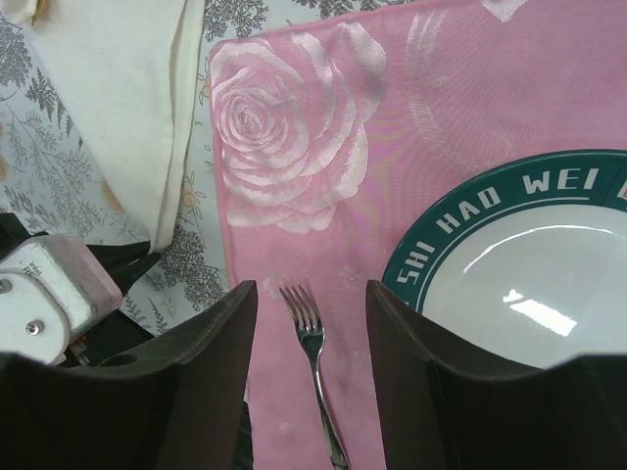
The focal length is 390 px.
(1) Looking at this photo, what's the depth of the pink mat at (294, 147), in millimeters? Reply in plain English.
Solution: From the lens, the pink mat at (294, 147) is about 251 millimeters away.
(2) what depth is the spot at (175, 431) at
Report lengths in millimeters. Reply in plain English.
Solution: The distance from the camera to the spot at (175, 431) is 65 millimeters.
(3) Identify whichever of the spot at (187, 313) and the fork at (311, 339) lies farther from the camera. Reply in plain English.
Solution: Of the spot at (187, 313) and the fork at (311, 339), the camera is farther from the spot at (187, 313).
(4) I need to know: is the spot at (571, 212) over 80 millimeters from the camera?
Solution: yes
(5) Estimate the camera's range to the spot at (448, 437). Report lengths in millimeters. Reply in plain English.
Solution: The camera sees the spot at (448, 437) at a depth of 61 millimeters.
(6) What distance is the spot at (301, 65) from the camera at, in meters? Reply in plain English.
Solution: The spot at (301, 65) lies at roughly 0.228 meters from the camera.
